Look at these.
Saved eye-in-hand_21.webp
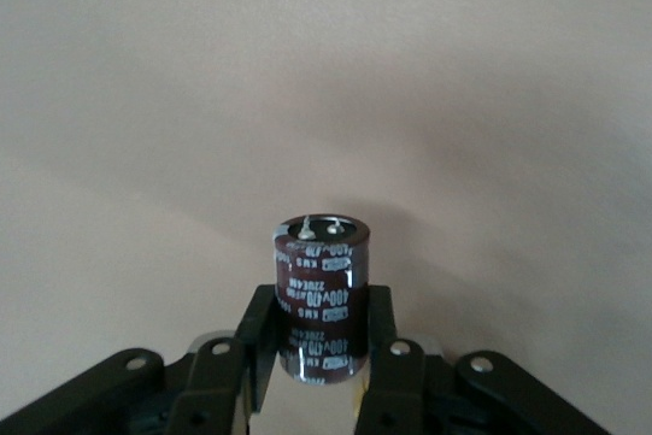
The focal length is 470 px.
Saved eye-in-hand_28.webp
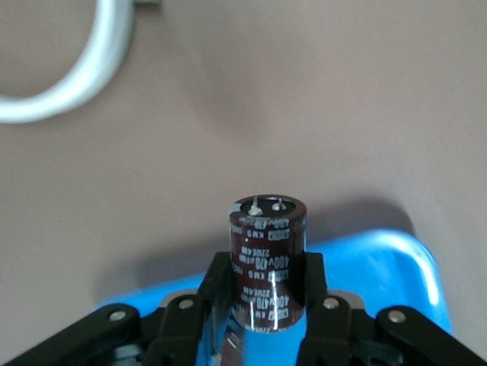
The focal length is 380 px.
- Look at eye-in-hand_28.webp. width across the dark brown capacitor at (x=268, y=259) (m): 0.027
